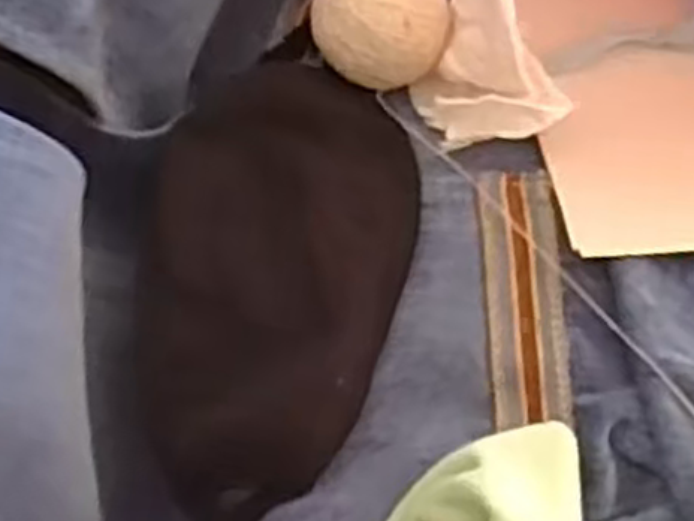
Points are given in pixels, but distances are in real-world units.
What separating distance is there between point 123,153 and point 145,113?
0.020 m

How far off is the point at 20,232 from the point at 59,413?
0.227ft

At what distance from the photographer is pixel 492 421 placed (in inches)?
16.00

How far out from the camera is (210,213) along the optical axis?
44.8 cm

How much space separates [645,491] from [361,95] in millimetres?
201

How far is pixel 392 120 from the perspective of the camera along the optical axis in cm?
47.0

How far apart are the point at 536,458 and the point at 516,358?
0.051m

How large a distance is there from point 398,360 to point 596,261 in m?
0.081

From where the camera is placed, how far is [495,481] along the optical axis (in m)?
0.364

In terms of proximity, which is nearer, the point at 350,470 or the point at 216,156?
the point at 350,470

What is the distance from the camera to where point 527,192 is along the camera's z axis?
44.0 centimetres

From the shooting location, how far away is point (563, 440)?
0.376m

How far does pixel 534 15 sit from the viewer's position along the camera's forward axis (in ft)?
1.624

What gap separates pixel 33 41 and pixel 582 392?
0.781 feet

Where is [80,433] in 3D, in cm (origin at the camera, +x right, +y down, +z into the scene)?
(-9.9, 6.4, 43.7)

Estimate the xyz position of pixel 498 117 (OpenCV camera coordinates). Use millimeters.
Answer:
(59, -55, 442)

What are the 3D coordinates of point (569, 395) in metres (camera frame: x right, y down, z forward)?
(0.079, 0.048, 0.404)

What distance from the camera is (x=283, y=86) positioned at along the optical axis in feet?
1.538

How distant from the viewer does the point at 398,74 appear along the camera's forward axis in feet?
1.552
